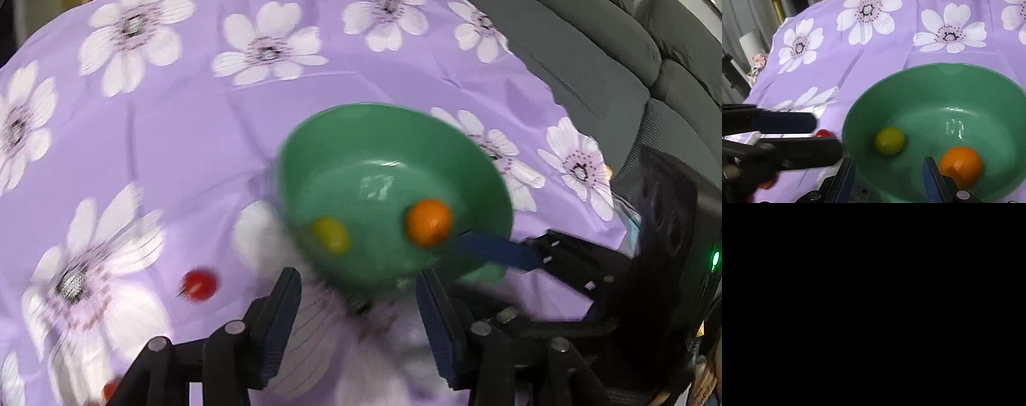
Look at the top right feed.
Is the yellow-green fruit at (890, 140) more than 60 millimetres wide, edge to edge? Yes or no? no
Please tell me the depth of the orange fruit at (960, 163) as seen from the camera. 15.6 centimetres
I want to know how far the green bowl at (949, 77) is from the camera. 24.6 centimetres
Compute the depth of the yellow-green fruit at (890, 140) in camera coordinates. 21.6 centimetres
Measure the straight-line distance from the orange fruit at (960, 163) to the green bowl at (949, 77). 13.5 centimetres
